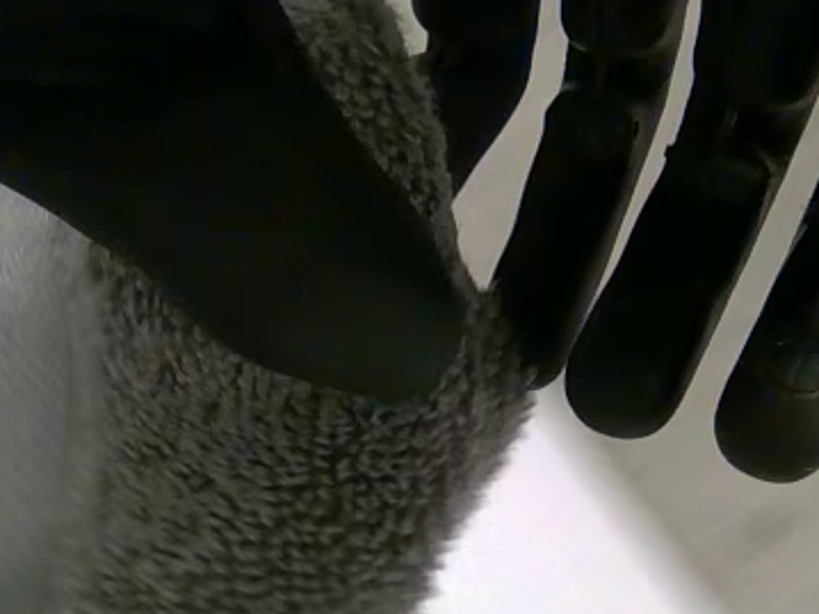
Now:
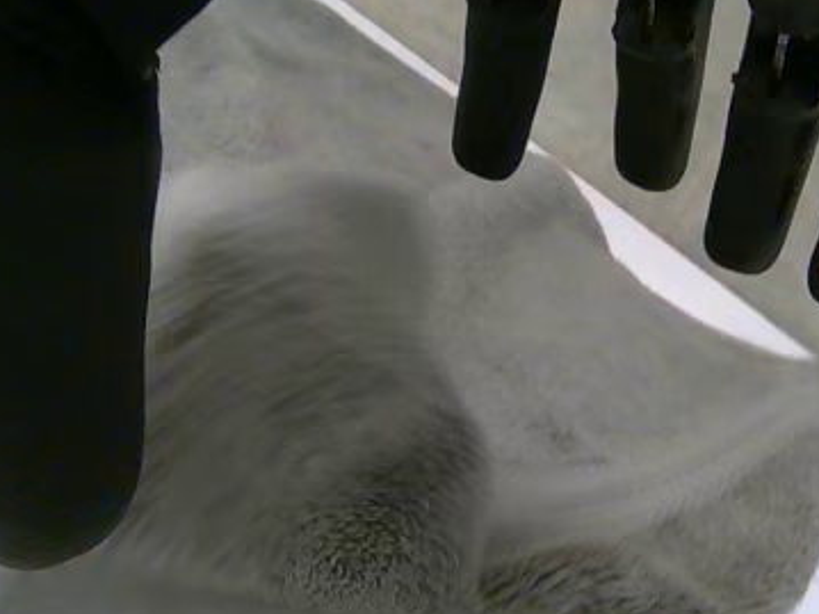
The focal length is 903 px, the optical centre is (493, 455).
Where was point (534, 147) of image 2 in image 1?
hidden
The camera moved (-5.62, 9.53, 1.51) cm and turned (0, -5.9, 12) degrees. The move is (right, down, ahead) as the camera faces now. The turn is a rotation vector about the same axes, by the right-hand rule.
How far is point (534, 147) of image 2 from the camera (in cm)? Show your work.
In image 1: hidden, so can't triangulate
Estimated depth ≈ 72.2 cm
